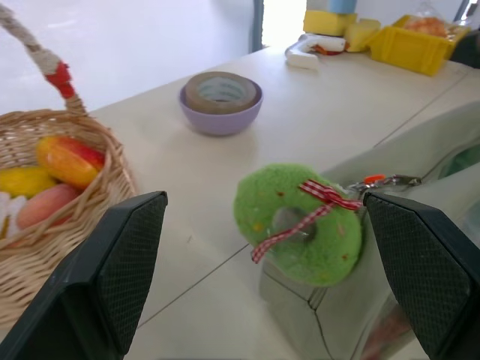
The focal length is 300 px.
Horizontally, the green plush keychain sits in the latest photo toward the right.
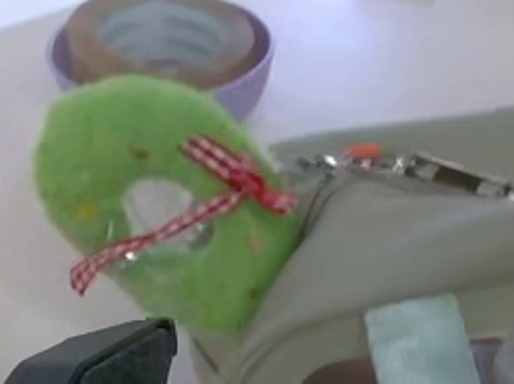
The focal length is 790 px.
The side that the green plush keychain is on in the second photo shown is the left.
